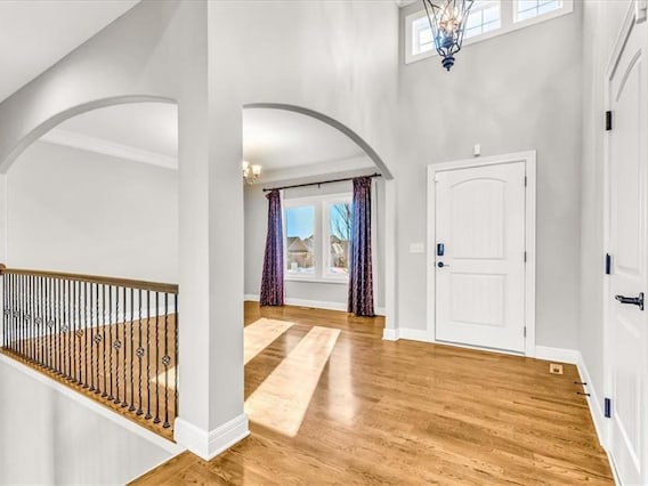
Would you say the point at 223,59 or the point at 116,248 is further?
the point at 116,248

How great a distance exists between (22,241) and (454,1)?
5.43m

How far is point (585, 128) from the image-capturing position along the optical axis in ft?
10.3

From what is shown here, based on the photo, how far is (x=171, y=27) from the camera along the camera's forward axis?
2.19 m

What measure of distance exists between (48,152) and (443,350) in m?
5.64

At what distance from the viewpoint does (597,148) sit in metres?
2.47

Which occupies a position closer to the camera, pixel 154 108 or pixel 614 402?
pixel 614 402

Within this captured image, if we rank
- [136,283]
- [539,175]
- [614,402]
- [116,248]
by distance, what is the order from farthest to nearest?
[116,248] → [539,175] → [136,283] → [614,402]

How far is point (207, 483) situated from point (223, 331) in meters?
0.74

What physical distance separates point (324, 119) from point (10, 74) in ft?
10.1

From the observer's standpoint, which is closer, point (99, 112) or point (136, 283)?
point (136, 283)

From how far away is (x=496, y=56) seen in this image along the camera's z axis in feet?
12.8

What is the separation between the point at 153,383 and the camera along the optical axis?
298 centimetres

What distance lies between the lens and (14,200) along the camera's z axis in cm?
434

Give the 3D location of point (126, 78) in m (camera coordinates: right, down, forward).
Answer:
(-1.43, -1.19, 2.50)

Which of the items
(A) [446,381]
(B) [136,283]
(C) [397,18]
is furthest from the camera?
(C) [397,18]

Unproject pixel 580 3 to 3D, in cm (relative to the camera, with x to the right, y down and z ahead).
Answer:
(241, -226, 347)

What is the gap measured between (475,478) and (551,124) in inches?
131

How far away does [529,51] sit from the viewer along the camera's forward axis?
373 centimetres

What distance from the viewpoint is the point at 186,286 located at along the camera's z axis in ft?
6.82

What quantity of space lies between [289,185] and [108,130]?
3256 mm

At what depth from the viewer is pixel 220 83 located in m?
2.04

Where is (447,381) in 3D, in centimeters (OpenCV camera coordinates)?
(104, 117, 306)
